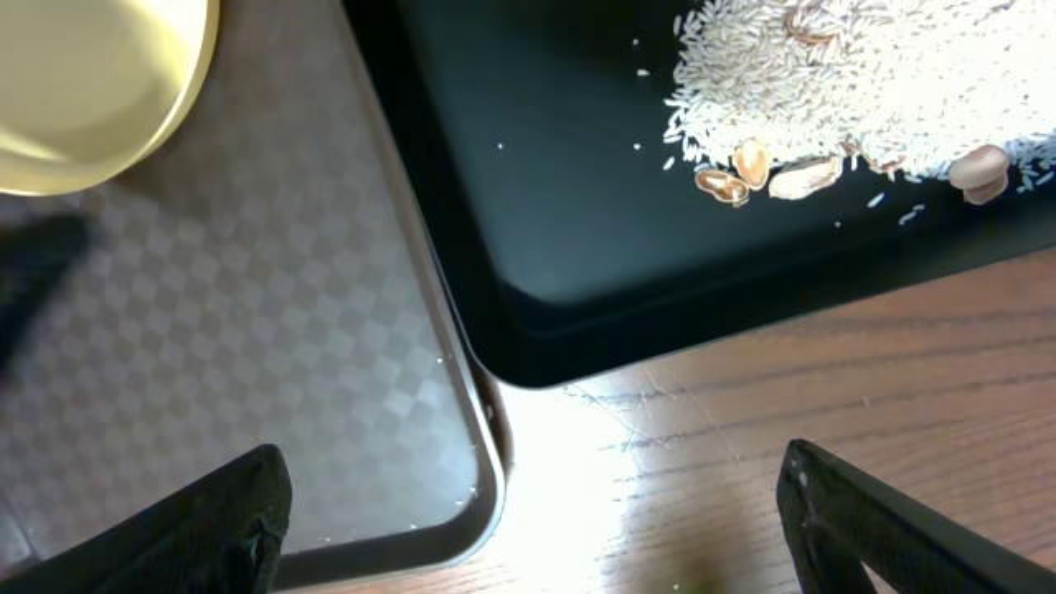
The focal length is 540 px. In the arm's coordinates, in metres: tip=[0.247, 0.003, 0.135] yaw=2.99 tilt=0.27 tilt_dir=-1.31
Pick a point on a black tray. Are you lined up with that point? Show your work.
Black tray: pixel (611, 271)
Where the gripper would land: (562, 315)
Error right in the image: about 0.020 m
Error up in the image: about 0.021 m
Image right, in the arm's axes = (cos(yaw), sin(yaw)) = (cos(2.99), sin(2.99)) = (-0.989, 0.151)
Image up, in the arm's axes = (-sin(yaw), cos(yaw)) = (-0.151, -0.989)
Move = error right * image right + error up * image up = 0.020 * (-0.989, 0.151) + 0.021 * (-0.151, -0.989) = (-0.023, -0.018) m
New position = tip + move = (0.247, 0.003) + (-0.023, -0.018) = (0.224, -0.015) m
Length of the move = sqrt((-0.023)^2 + (-0.018)^2) = 0.029 m
Lined up (within 0.02 m)? 0.029 >= 0.02, so no
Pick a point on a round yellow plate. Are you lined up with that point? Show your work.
Round yellow plate: pixel (104, 58)
Where the gripper would land: (562, 315)
Error right in the image: about -0.205 m
Error up in the image: about 0.112 m
Image right, in the arm's axes = (cos(yaw), sin(yaw)) = (cos(2.99), sin(2.99)) = (-0.989, 0.151)
Image up, in the arm's axes = (-sin(yaw), cos(yaw)) = (-0.151, -0.989)
Move = error right * image right + error up * image up = -0.205 * (-0.989, 0.151) + 0.112 * (-0.151, -0.989) = (0.186, -0.142) m
New position = tip + move = (0.247, 0.003) + (0.186, -0.142) = (0.433, -0.139) m
Length of the move = sqrt(0.186^2 + (-0.142)^2) = 0.234 m
Lined up (within 0.02 m)? 0.234 >= 0.02, so no
